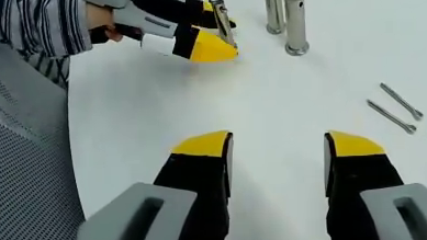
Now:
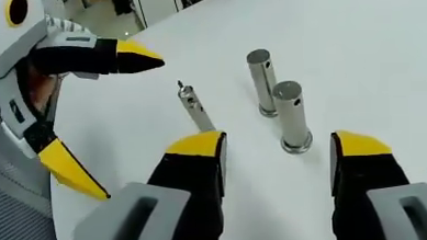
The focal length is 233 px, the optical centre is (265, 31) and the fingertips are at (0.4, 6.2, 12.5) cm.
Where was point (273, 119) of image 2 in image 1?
[278, 35]
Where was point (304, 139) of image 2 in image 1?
[304, 44]
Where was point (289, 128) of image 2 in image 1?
[293, 30]
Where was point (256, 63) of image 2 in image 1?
out of view
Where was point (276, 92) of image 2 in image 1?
[283, 6]
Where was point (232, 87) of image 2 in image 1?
[242, 21]
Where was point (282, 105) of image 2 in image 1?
[288, 12]
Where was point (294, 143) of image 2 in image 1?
[296, 46]
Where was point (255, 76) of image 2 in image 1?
out of view
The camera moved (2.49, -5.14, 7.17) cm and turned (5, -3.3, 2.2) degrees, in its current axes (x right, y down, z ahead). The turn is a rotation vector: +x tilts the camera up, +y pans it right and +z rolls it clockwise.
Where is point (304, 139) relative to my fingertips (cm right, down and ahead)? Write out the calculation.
Same point in image 1: (304, 44)
Lens distortion: too large to triangulate
Depth by eye ≈ 16.6 cm
Right of the camera ≈ 3.1 cm
Down from the camera ≈ 8.5 cm
Offset = (right, down, depth) - fingertips = (3.1, 8.5, 16.6) - (0.4, 6.2, 12.5) = (2.7, 2.3, 4.1) cm
Between the fingers? no
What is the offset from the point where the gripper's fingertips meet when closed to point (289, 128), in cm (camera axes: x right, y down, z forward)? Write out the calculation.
Same point in image 1: (293, 30)
Lens distortion: too large to triangulate
Depth by eye ≈ 15.4 cm
Right of the camera ≈ 1.7 cm
Down from the camera ≈ 6.9 cm
Offset = (right, down, depth) - fingertips = (1.7, 6.9, 15.4) - (0.4, 6.2, 12.5) = (1.3, 0.7, 2.9) cm
Between the fingers? no
